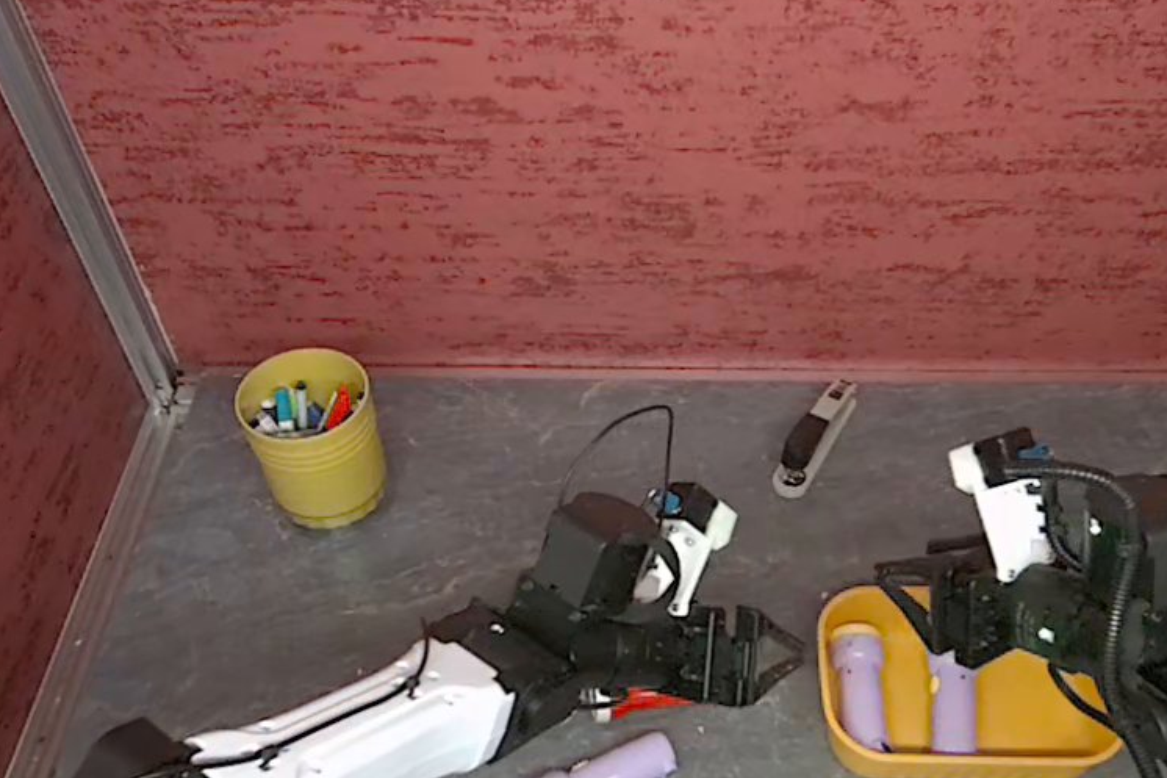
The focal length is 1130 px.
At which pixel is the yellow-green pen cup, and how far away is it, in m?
(307, 412), 1.064 m
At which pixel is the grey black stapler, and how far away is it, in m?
(807, 435), 1.122 m
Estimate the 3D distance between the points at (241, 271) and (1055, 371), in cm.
88.2
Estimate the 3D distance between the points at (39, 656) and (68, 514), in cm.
14.0
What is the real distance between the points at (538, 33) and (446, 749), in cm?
63.2
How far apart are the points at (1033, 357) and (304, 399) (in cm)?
77.4
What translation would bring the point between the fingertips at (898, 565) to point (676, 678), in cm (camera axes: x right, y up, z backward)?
-16.1, -7.3, 4.8
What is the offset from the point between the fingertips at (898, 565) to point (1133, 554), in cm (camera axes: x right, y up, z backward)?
8.0, 2.1, 21.0
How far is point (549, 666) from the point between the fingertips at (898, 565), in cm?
29.3
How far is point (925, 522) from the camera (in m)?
1.12
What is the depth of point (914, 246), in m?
1.12
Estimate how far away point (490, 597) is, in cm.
105.8
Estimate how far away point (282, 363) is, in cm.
102.8
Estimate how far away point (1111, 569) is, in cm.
62.0
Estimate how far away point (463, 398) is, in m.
1.22
